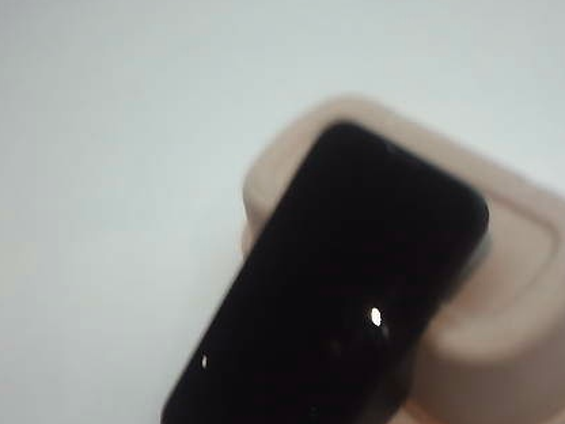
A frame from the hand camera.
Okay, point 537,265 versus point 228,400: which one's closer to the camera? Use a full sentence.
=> For point 537,265 versus point 228,400, closer to the camera is point 537,265.
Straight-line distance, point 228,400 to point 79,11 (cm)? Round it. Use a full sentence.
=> The distance of point 228,400 from point 79,11 is about 40 centimetres.
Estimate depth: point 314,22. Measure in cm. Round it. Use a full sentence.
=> The camera sees point 314,22 at a depth of 42 centimetres.
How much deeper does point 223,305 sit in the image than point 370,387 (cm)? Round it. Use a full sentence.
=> The additional distance from the camera to point 223,305, beyond point 370,387, is 4 centimetres.
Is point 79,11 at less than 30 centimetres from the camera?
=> no
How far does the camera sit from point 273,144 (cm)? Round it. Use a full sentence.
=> Point 273,144 lies at roughly 30 centimetres from the camera.
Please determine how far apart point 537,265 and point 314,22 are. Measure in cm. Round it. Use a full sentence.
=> The direct distance between point 537,265 and point 314,22 works out to 26 centimetres.
